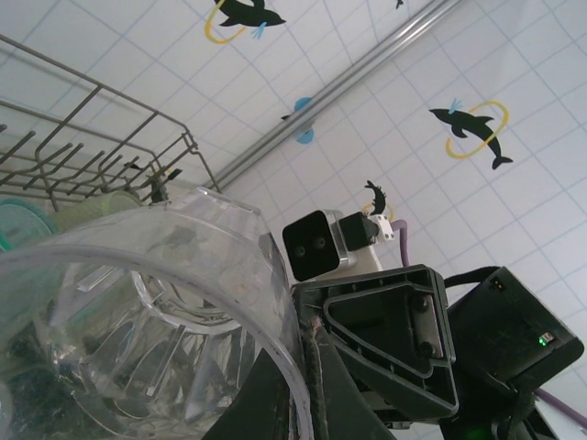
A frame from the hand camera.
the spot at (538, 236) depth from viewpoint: 674 mm.
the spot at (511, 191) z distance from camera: 695 mm.
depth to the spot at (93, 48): 450 mm.
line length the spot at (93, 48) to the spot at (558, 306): 858 mm.
